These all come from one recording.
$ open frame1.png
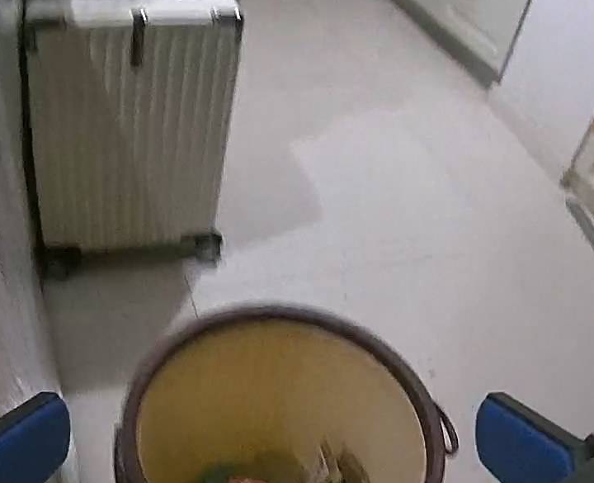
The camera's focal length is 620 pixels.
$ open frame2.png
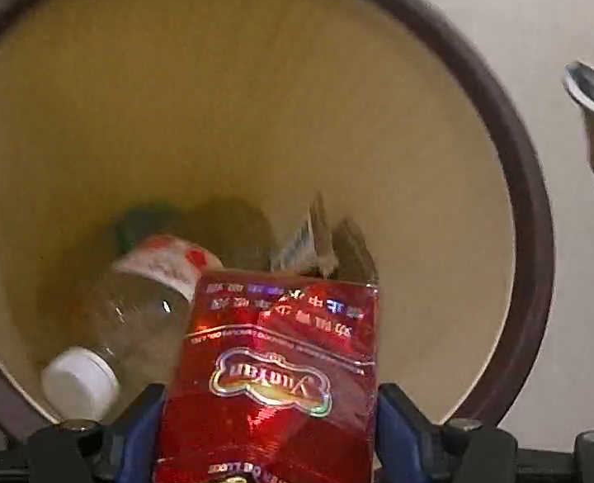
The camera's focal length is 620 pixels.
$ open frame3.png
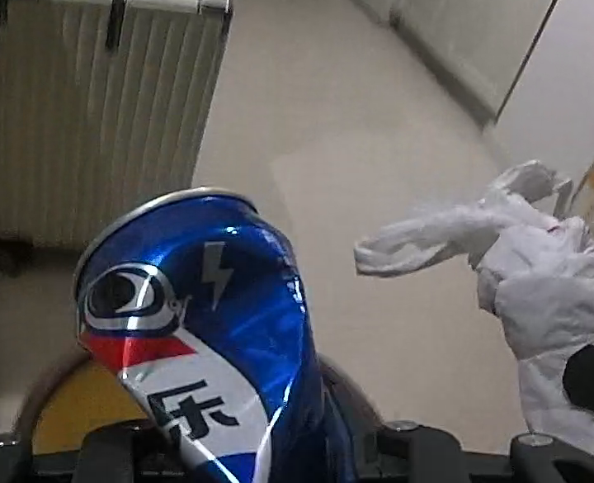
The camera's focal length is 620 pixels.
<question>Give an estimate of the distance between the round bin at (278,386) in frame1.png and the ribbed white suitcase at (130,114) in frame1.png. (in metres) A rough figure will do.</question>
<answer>0.6 meters.</answer>
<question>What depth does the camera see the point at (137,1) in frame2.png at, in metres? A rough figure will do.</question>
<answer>0.3 meters.</answer>
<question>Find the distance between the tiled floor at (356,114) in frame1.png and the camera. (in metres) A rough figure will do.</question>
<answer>1.8 meters.</answer>
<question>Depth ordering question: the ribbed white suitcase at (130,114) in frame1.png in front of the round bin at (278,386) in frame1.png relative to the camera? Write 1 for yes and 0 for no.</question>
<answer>0</answer>
